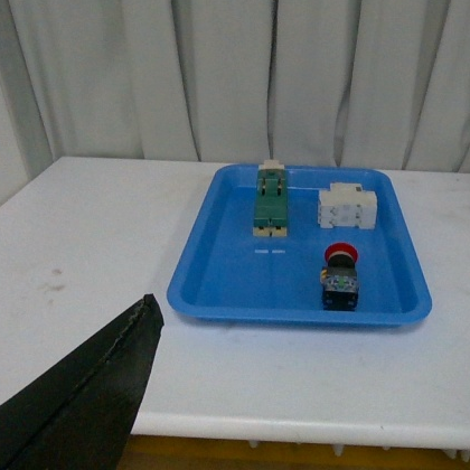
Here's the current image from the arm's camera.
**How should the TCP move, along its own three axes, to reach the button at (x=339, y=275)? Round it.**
right 4 centimetres, down 23 centimetres, forward 30 centimetres

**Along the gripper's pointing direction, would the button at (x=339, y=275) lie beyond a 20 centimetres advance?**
yes

